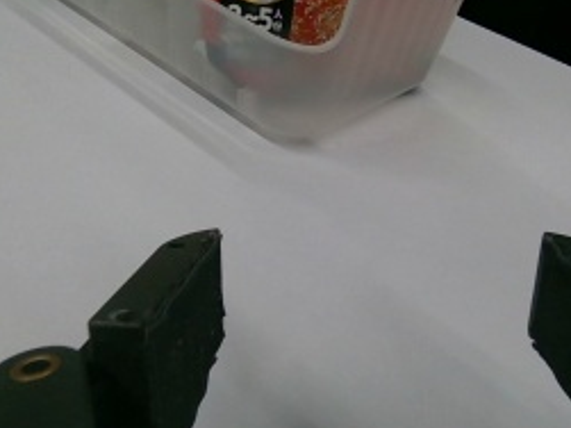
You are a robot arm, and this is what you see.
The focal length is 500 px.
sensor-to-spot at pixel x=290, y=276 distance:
18 centimetres.
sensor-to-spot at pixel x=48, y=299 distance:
16 centimetres.
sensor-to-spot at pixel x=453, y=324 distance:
17 centimetres.
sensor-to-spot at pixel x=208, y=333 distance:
9 centimetres.
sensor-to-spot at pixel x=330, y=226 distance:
20 centimetres.
